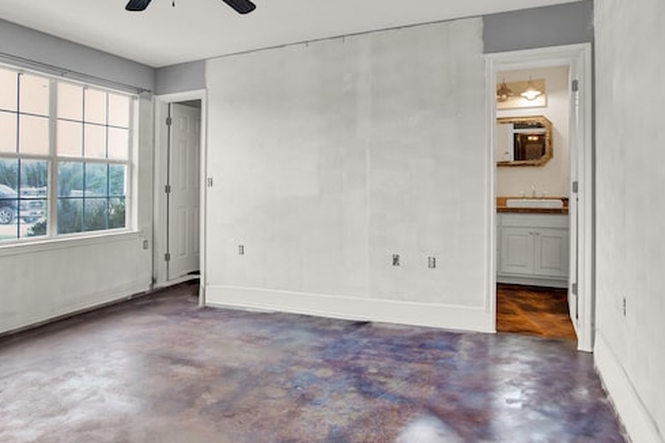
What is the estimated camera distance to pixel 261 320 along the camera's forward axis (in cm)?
425

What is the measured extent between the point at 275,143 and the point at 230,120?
2.03 ft

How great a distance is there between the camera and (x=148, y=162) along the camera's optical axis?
5.20 meters

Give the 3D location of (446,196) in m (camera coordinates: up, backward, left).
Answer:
(0.22, -3.88, -0.98)

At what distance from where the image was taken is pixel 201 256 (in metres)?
4.90

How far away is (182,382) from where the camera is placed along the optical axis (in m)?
2.84

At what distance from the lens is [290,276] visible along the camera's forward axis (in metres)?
4.50

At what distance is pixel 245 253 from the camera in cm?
471

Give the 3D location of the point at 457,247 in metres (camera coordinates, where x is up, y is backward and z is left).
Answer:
(-0.22, -3.86, -1.06)

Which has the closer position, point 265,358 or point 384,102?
point 265,358

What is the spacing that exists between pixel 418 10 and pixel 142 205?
364 cm

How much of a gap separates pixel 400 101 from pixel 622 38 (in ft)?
6.09

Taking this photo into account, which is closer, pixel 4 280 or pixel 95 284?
pixel 4 280

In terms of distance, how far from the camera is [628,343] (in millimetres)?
2353

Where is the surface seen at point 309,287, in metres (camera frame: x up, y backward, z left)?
(-0.64, -4.43, 0.23)

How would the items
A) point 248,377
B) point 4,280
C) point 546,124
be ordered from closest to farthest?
point 248,377
point 4,280
point 546,124

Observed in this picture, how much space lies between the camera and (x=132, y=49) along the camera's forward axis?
176 inches

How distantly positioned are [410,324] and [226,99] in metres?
2.96

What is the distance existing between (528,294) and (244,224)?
10.9 ft

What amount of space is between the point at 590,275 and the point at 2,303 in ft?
15.5

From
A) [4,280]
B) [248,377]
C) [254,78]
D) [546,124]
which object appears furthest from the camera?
[546,124]

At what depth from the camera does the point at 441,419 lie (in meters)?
2.42
